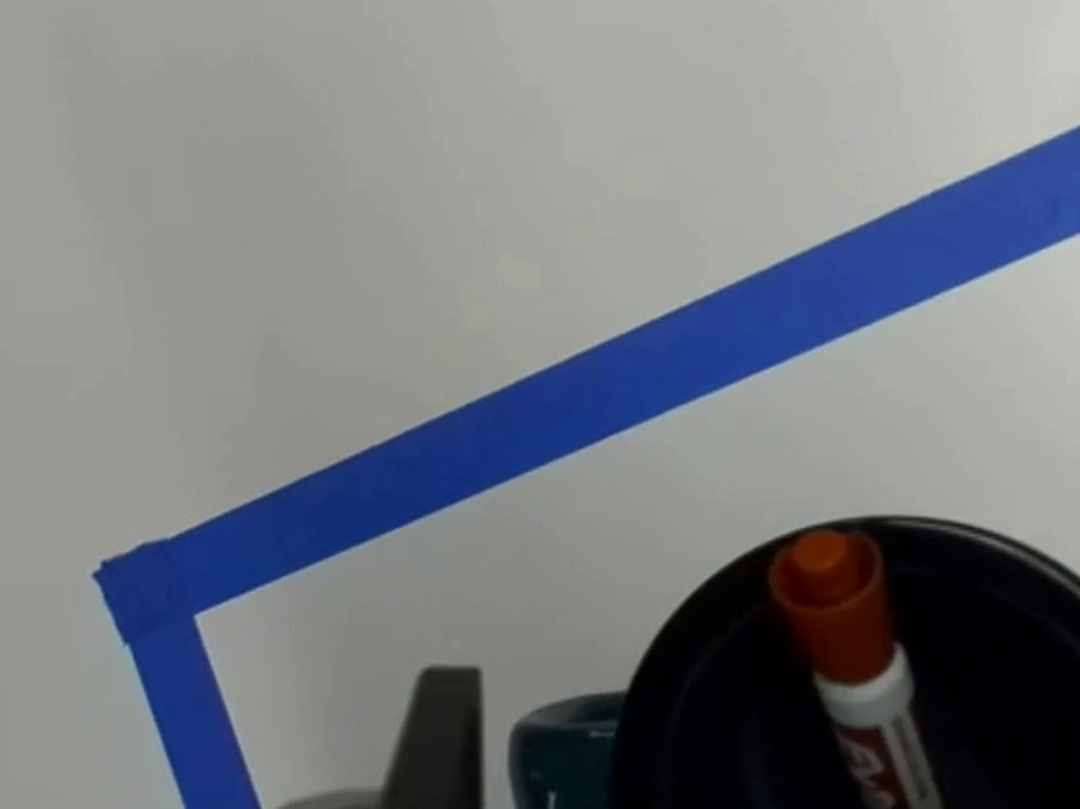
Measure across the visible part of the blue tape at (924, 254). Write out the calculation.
True size ≈ 2.3 cm
Edges: (903, 206), (941, 292)
Size in pixels = √((941 - 903)² + (292 - 206)²) = 94 px
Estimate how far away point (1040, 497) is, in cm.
30.0
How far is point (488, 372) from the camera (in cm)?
33.8
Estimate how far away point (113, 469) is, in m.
0.370
